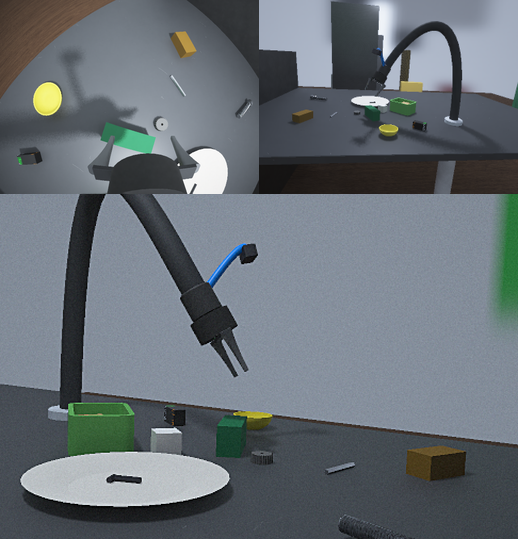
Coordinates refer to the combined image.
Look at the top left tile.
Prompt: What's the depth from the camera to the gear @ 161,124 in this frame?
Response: approx. 335 mm

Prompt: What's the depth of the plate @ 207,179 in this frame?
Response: approx. 314 mm

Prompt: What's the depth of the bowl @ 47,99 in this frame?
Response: approx. 299 mm

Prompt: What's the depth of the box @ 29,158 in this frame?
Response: approx. 232 mm

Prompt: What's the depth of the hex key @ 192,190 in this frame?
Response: approx. 293 mm

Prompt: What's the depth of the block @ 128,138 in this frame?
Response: approx. 266 mm

